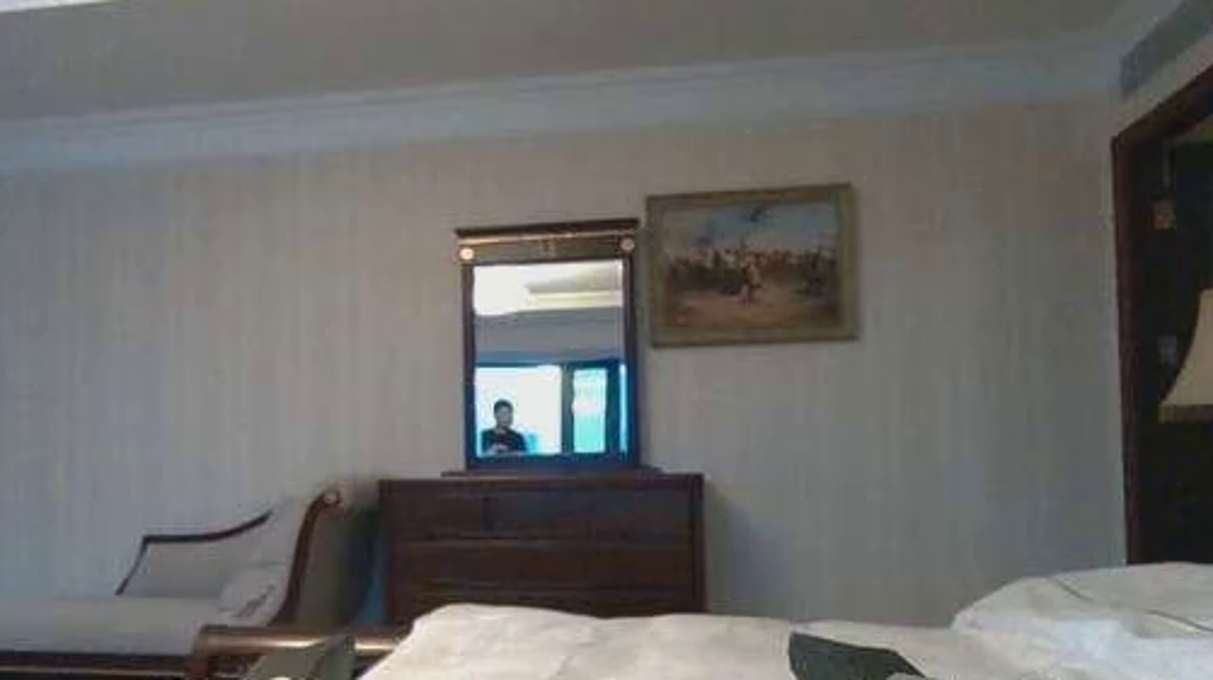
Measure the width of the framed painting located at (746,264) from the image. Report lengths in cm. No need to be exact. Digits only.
78
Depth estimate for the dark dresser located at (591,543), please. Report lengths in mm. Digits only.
3279
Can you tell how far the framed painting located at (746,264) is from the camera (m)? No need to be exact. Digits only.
3.71
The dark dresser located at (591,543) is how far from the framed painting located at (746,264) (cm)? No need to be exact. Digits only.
129
